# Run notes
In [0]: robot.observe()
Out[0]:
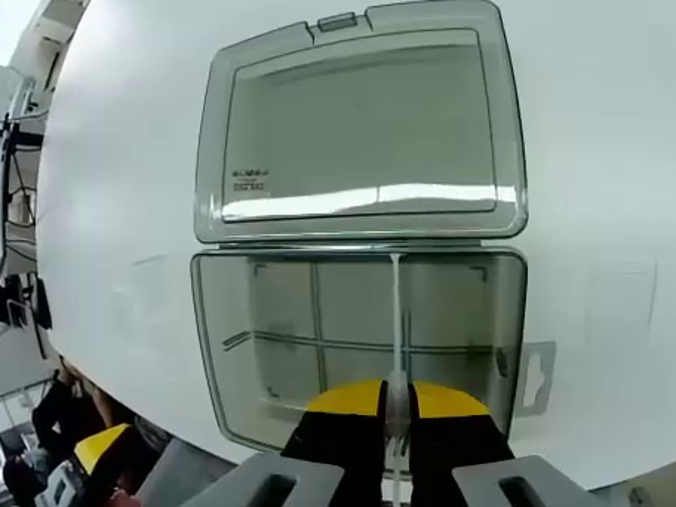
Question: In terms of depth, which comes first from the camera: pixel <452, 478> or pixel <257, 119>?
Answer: Pixel <452, 478>

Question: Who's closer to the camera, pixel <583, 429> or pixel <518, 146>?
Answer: Pixel <518, 146>

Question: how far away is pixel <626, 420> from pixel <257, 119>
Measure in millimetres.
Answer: 303 mm

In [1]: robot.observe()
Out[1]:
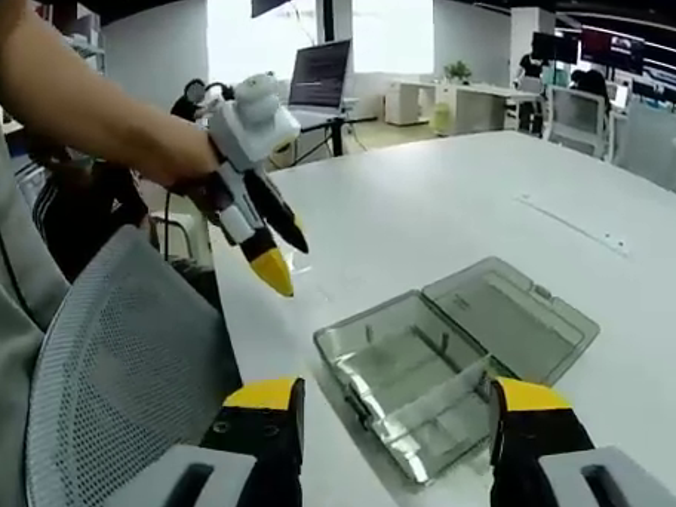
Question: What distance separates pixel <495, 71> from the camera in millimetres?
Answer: 4800 mm

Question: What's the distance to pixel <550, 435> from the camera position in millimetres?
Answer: 61 mm

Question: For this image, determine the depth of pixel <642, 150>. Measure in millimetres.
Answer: 646 mm

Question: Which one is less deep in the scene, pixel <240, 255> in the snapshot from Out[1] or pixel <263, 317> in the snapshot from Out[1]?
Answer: Pixel <263, 317> in the snapshot from Out[1]

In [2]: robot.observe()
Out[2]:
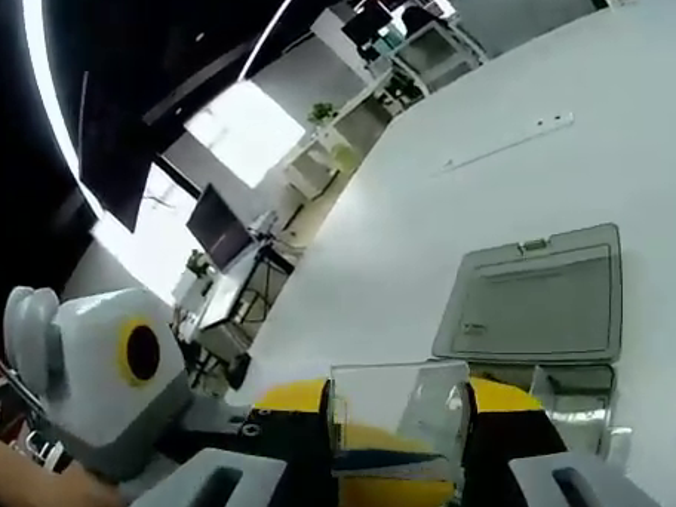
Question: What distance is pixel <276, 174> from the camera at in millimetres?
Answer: 4933 mm

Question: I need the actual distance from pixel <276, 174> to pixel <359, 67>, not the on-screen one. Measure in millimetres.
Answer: 2582 mm

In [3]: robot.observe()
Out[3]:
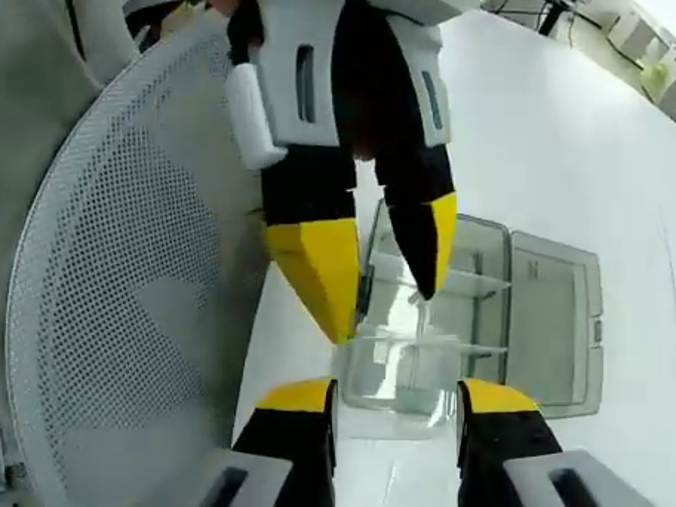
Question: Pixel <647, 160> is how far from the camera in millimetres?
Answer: 370 mm

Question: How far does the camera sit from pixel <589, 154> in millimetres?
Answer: 350 mm

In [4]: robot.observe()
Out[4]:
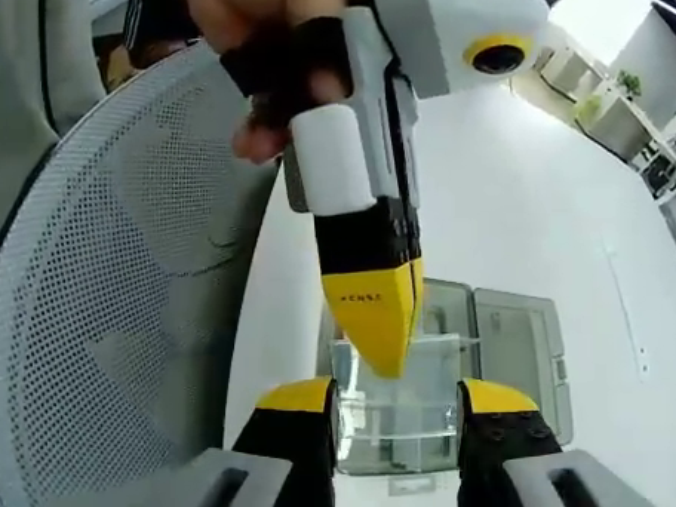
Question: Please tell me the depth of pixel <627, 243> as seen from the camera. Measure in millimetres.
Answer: 467 mm

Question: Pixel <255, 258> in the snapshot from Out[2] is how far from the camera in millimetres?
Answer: 863 mm

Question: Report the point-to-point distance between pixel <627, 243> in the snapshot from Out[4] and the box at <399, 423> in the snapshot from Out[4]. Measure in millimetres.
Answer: 704 mm

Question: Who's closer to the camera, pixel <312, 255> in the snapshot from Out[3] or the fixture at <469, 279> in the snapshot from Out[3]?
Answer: Pixel <312, 255> in the snapshot from Out[3]

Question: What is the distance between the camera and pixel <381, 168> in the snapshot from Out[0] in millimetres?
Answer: 141 mm

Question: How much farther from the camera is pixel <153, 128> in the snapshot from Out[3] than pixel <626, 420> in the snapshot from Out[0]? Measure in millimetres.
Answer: 76 mm

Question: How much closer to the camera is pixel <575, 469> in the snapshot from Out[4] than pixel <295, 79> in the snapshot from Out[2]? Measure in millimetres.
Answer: 5006 mm

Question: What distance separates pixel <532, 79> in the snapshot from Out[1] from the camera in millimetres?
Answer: 3228 mm

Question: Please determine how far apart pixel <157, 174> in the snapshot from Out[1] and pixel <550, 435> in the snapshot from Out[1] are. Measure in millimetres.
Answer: 347 mm

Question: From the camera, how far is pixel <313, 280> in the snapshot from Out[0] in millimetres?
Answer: 183 mm

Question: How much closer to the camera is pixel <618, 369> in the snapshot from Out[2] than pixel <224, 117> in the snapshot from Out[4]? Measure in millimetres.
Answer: 111 mm

